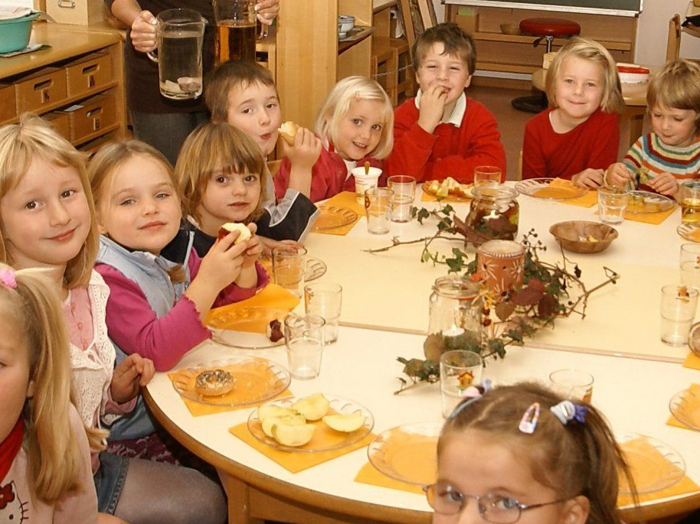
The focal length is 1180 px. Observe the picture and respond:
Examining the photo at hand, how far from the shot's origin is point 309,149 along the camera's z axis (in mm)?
3232

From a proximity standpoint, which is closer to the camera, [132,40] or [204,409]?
[204,409]

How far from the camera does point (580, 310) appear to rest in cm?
254

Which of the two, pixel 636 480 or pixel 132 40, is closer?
pixel 636 480

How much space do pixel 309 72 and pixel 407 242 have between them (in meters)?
2.28

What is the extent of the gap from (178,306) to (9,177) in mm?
395

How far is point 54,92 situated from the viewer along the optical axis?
4.51 metres

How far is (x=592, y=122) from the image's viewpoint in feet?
12.6

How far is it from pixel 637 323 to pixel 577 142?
148 cm

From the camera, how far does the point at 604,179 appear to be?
3.47m

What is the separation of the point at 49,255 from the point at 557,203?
5.26 ft

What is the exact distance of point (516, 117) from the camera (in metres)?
7.45

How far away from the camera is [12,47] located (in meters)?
4.37

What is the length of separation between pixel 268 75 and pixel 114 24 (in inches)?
72.1

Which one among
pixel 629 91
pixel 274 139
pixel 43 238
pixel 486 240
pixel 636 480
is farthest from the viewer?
pixel 629 91

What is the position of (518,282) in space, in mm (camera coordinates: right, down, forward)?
(350, 43, 2429)

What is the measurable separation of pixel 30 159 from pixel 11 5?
9.36 ft

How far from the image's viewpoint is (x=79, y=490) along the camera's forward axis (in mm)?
1854

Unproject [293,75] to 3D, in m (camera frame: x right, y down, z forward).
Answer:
(-0.24, -0.81, 5.13)

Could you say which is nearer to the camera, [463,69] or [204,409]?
[204,409]

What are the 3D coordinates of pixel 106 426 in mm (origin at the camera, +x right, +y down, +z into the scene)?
(-483, 326, 2410)

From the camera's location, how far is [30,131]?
2316 millimetres

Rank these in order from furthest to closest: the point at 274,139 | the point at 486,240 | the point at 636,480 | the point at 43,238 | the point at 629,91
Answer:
the point at 629,91 > the point at 274,139 > the point at 486,240 > the point at 43,238 > the point at 636,480
